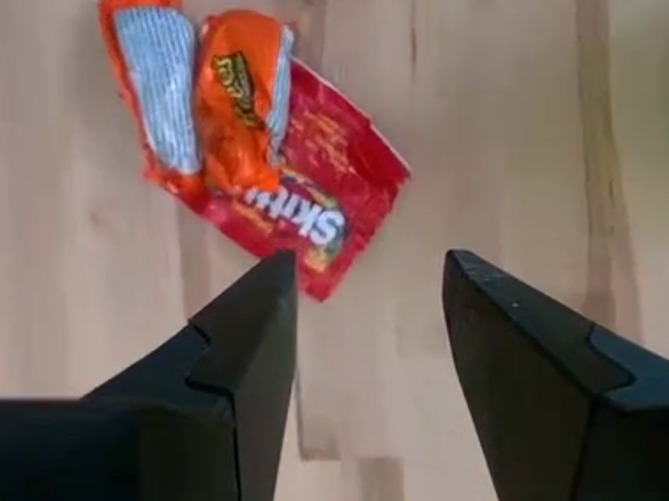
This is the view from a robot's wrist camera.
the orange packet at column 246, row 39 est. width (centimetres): 3
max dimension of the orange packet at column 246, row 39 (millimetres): 67
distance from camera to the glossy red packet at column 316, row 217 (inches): 9
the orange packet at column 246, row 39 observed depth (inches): 8
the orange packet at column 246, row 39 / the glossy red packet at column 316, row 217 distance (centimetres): 7
